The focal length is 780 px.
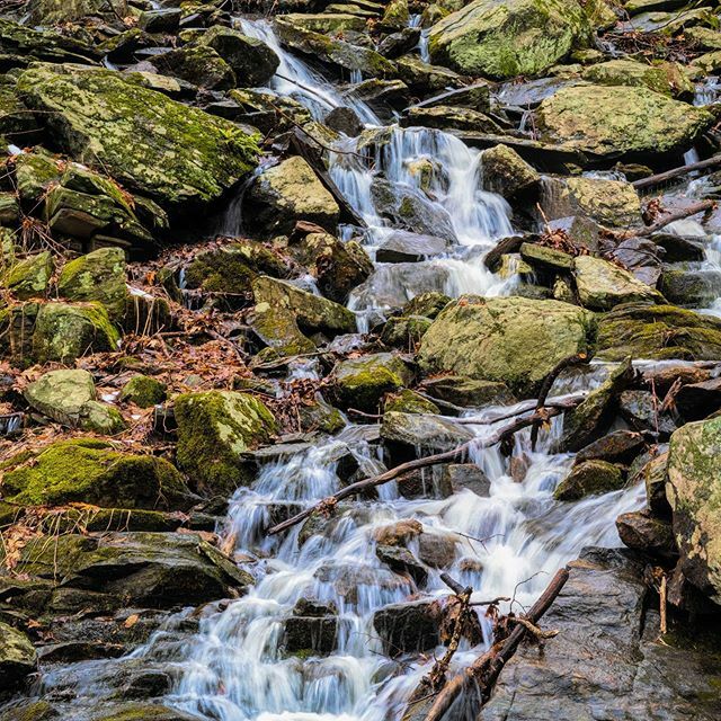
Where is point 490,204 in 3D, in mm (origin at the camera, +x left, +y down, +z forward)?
(-2117, -2539, 12680)

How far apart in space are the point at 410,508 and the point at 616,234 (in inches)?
272

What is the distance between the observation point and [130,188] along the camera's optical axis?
10.1 m

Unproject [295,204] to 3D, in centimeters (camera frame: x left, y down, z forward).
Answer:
(91, -220, 1097)

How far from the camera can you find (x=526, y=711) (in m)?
3.03

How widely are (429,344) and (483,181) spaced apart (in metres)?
5.76

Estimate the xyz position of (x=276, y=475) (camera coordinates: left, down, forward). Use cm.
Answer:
(65, 90, 608)

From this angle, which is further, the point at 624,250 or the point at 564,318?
the point at 624,250

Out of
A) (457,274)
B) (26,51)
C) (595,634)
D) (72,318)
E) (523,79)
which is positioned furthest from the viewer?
(523,79)

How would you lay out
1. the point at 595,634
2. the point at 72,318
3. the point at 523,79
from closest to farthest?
the point at 595,634, the point at 72,318, the point at 523,79

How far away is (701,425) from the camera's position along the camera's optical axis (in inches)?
142

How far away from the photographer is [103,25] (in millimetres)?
17297

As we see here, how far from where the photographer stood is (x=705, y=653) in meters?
3.35

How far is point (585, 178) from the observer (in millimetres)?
13047

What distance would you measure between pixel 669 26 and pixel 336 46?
906 cm

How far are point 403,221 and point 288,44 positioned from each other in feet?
26.0

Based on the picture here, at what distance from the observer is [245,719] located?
3.89 meters

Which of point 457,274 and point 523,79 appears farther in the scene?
point 523,79

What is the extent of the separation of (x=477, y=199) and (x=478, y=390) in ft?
20.5

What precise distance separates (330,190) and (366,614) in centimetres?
813

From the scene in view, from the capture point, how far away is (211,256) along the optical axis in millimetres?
9578

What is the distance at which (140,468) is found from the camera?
5.38 m

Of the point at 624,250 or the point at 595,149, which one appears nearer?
the point at 624,250
